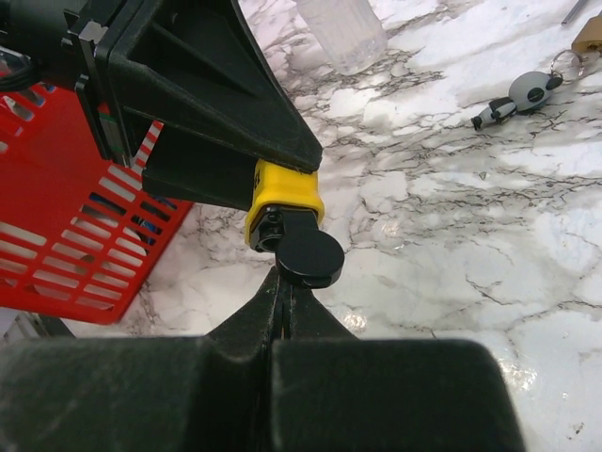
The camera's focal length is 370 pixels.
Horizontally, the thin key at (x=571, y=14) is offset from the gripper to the right.
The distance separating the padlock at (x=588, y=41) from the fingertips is 265 mm.
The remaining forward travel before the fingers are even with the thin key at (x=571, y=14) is 218 mm.
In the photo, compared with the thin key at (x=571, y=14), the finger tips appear lower.
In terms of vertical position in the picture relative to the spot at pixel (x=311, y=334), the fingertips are further up.
